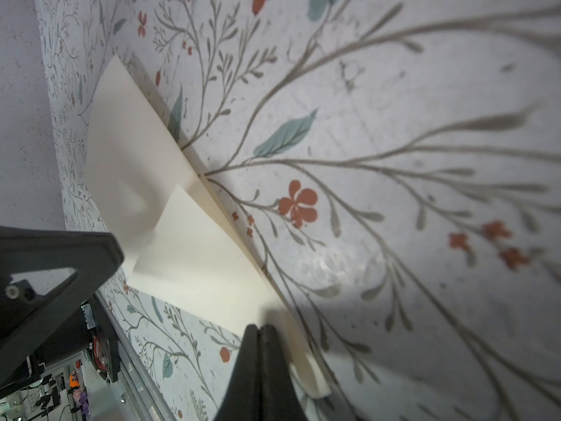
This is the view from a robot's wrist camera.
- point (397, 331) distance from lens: 7 centimetres
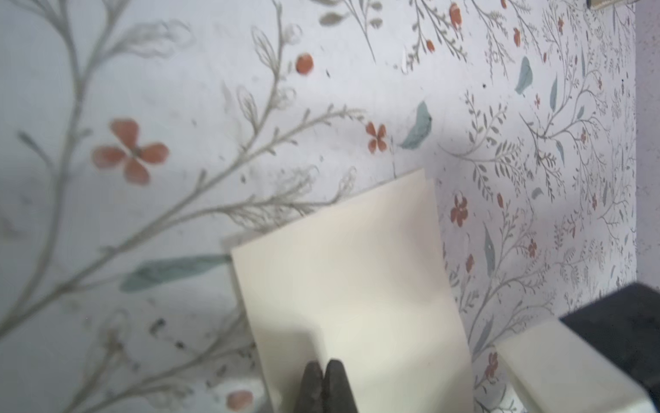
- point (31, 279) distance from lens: 6 centimetres
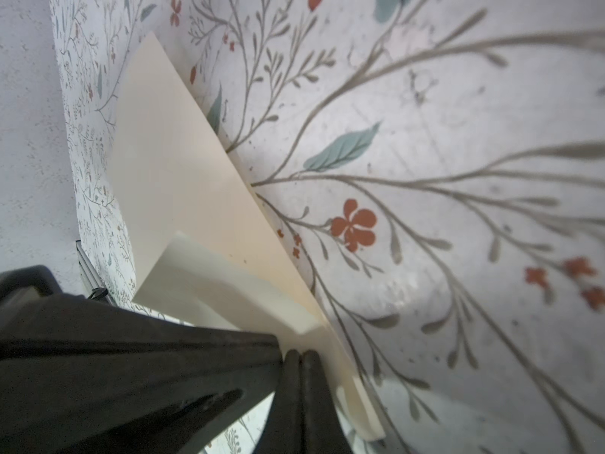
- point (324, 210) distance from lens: 8 centimetres
